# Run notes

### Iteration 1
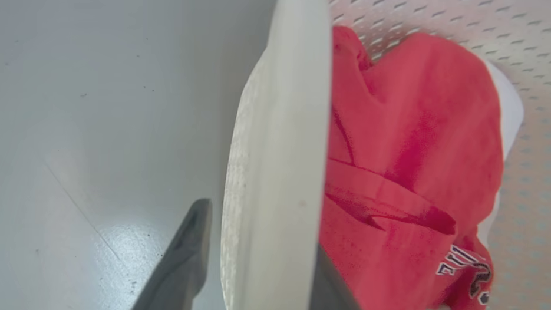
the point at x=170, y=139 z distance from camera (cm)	18.8

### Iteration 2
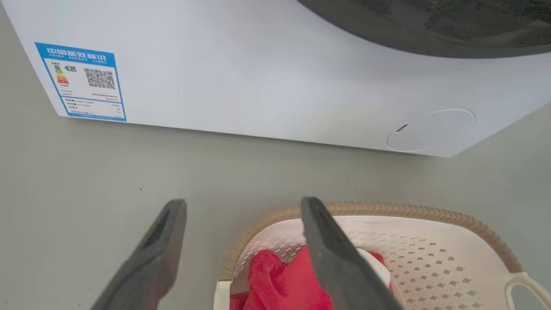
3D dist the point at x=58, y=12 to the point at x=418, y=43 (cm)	28.0
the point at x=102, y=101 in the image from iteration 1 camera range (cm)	18.3
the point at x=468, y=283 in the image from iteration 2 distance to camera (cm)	30.8

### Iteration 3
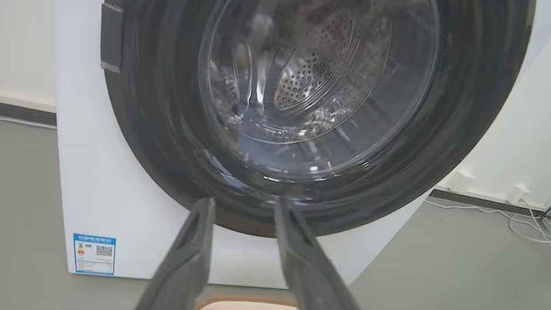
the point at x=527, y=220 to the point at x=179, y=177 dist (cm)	158.4
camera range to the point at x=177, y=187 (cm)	35.8
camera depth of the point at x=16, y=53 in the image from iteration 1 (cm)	16.6
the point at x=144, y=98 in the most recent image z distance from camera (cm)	29.2
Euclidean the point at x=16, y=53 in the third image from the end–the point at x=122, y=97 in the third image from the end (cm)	7.2
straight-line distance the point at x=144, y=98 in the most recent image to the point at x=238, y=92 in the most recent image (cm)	11.9
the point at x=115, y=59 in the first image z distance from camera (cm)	18.4
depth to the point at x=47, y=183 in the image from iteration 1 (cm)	17.2
